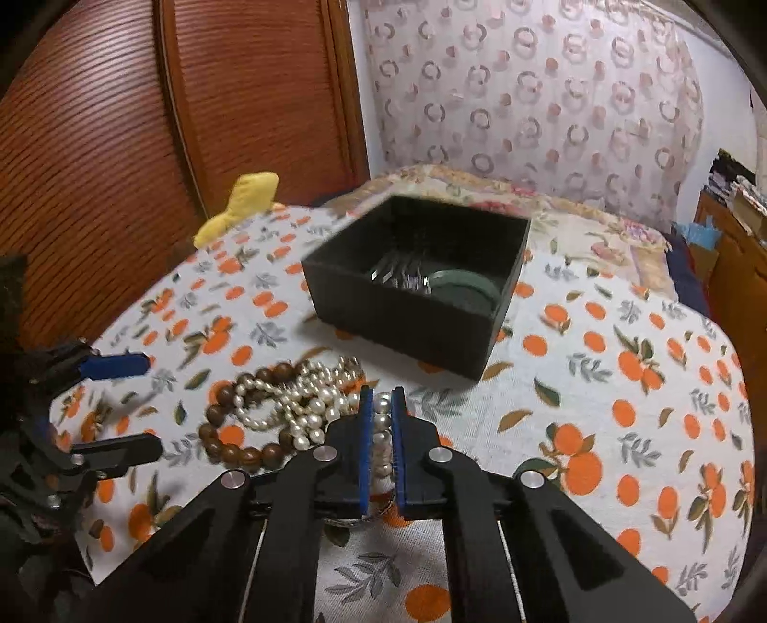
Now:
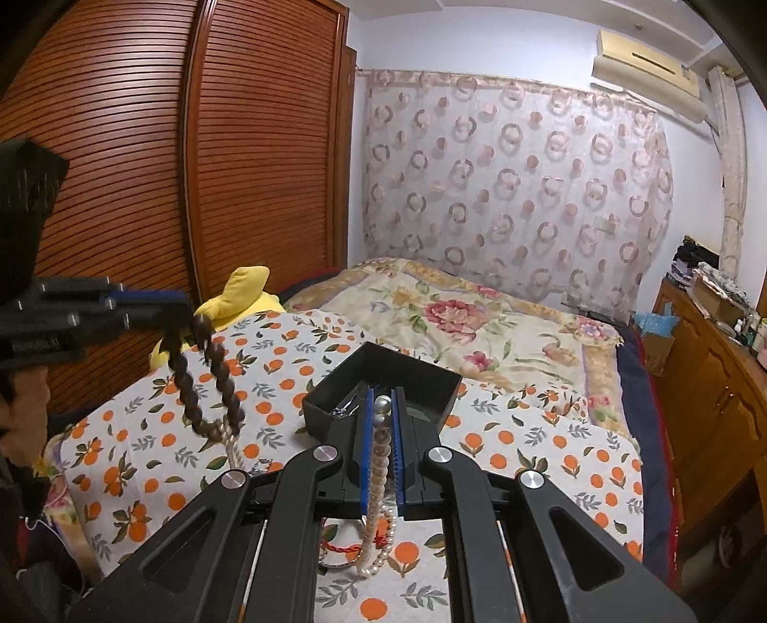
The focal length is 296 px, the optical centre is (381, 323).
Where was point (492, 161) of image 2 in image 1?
[509, 65]
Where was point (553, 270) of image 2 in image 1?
[588, 175]
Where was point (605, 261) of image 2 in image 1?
[641, 166]
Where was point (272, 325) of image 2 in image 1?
[279, 217]
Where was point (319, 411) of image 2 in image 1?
[327, 269]
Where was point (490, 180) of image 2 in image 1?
[509, 84]
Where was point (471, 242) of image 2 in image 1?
[499, 148]
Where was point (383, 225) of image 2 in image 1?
[403, 140]
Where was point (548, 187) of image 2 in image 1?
[572, 89]
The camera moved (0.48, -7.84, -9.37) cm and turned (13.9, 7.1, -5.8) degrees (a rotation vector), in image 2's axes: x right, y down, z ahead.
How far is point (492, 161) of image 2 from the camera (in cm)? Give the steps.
In image 1: (509, 65)
Lens distortion: too large to triangulate
Depth ≈ 167.5 cm
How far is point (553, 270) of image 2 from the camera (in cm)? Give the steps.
In image 1: (588, 175)
Lens distortion: too large to triangulate
Depth ≈ 178.7 cm
